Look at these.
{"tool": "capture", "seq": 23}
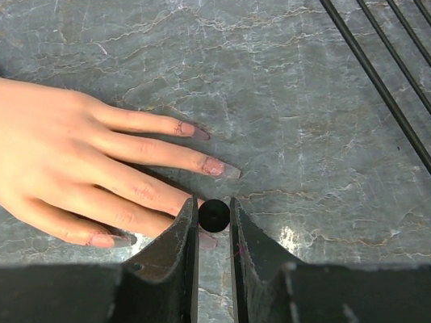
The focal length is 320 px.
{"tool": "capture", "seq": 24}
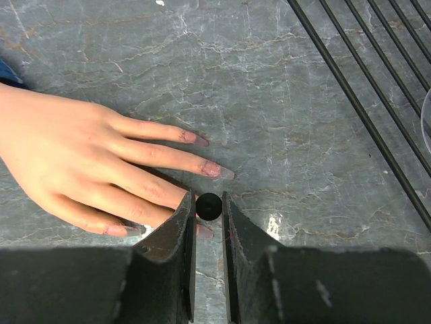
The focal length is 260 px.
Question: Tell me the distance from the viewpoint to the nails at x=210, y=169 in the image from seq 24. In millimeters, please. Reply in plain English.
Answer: The camera is 191mm from the nails at x=210, y=169 in the image from seq 24.

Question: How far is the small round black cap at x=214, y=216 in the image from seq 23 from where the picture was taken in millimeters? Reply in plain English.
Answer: Roughly 135mm from the viewpoint.

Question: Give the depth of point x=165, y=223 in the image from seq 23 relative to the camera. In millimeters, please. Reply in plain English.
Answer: 188mm from the camera.

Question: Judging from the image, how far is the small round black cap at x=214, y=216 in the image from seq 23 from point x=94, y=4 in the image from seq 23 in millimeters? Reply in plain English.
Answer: Roughly 188mm.

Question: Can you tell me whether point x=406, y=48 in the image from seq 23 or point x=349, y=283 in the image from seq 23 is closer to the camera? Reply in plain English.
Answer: Point x=349, y=283 in the image from seq 23 is the nearer one.

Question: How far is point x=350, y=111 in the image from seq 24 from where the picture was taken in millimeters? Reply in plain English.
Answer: The camera is 195mm from point x=350, y=111 in the image from seq 24.

